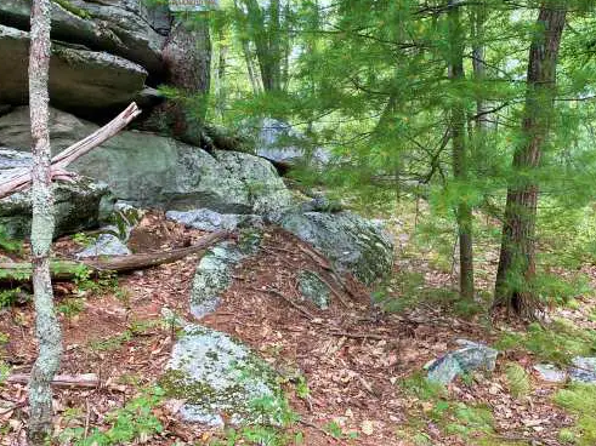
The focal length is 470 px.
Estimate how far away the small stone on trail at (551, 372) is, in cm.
445.3
